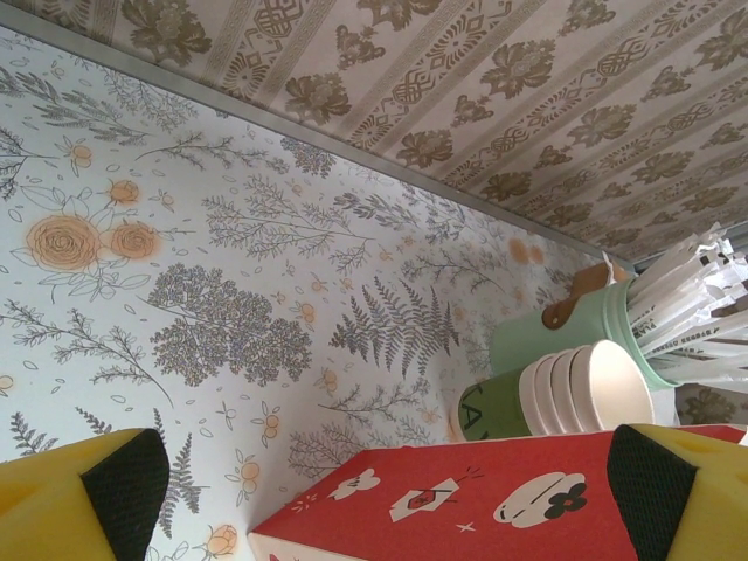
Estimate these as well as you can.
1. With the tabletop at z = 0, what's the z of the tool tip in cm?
Roughly 25.4 centimetres
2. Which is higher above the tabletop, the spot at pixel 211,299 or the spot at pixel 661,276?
The spot at pixel 661,276
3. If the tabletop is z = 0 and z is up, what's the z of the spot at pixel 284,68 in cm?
Roughly 3.8 centimetres
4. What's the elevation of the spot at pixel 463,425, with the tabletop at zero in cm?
Roughly 1.9 centimetres
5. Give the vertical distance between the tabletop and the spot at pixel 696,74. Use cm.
Roughly 25.0 centimetres
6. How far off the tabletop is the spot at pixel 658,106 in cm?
Roughly 20.8 centimetres
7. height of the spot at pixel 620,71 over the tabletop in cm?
Roughly 21.1 centimetres
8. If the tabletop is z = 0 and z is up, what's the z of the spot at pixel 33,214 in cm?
Roughly 0.0 centimetres
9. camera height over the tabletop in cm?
Roughly 33.4 centimetres
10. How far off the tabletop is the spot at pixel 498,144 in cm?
Roughly 7.3 centimetres
